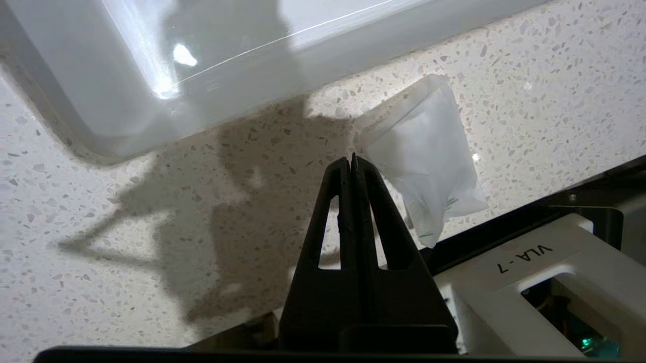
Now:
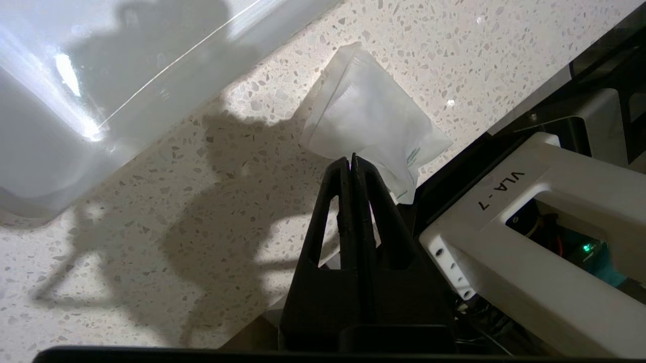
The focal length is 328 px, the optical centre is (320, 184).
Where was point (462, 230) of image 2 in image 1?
[476, 286]
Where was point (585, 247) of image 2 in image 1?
[585, 341]
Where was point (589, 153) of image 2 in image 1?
[620, 249]
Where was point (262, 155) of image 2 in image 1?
[328, 160]
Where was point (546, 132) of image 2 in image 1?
[582, 215]
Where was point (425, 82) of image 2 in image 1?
[498, 137]
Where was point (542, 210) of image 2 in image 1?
[554, 290]
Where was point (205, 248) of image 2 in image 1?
[244, 232]
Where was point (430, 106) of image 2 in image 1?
[495, 160]
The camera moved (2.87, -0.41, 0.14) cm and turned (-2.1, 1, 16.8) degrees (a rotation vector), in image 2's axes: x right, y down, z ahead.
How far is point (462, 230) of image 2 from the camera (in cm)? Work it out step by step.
In image 1: (476, 286)
Lens distortion: small
With the camera's turn undone = (476, 286) rotated by (2.1, -1, -16.8) degrees = (489, 225)
Parallax in x = 489 - 462 = 27 px
Pixels from centre = 489 - 320 = 169 px
Depth = (focal length · move right - pixels from centre · move ahead) / parallax = (328 · 2.87 - 169 · 0.14) / 27 = (941.36 - 23.66) / 27 = 917.7 / 27 = 34.0 cm
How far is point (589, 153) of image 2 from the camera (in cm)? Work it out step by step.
In image 1: (620, 249)
Lens distortion: small
With the camera's turn undone = (620, 249) rotated by (2.1, -1, -16.8) degrees = (613, 149)
Parallax in x = 613 - 589 = 24 px
Pixels from centre = 613 - 320 = 293 px
Depth = (focal length · move right - pixels from centre · move ahead) / parallax = (328 · 2.87 - 293 · 0.14) / 24 = (941.36 - 41.02) / 24 = 900.34 / 24 = 37.5 cm
